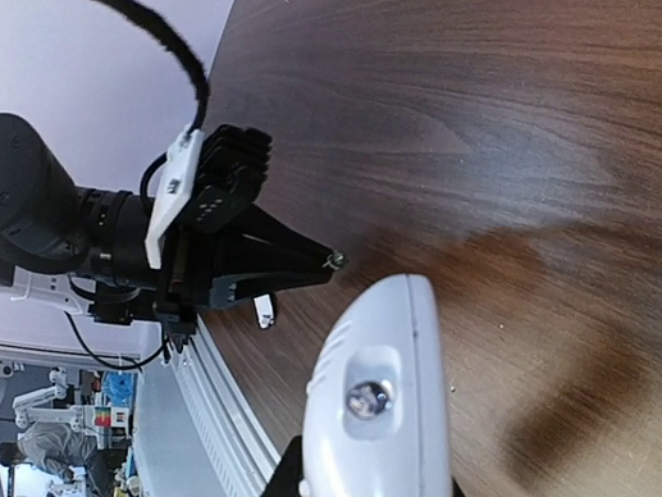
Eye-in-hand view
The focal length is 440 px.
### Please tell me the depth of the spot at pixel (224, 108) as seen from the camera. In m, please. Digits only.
0.582

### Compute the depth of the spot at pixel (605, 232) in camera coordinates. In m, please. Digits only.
0.149

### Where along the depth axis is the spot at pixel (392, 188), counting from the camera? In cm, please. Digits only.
26.2

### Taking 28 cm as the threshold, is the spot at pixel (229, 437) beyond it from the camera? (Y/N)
Y

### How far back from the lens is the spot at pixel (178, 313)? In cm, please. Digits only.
21.7

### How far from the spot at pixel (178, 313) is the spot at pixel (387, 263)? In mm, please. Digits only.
123

